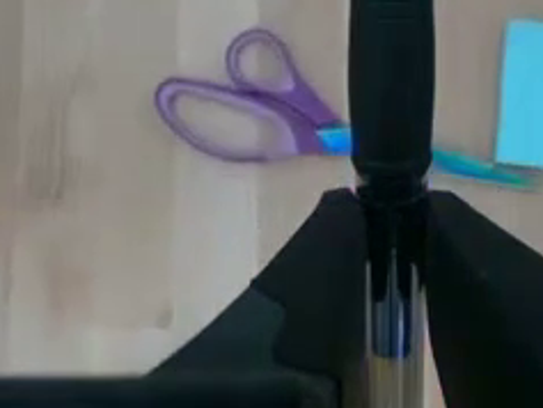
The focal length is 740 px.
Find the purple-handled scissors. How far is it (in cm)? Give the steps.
Location: (280, 99)
Edges: (207, 154), (303, 81)
Size in pixels = sqrt((303 - 207)**2 + (154 - 81)**2) = 121 px
True size ~ 6.8 cm
Depth = focal length * true size / size in pixels = 740 * 6.8 / 121 = 41.6 cm
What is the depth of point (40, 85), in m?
0.430
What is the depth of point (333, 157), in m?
0.406
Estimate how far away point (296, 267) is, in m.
0.080
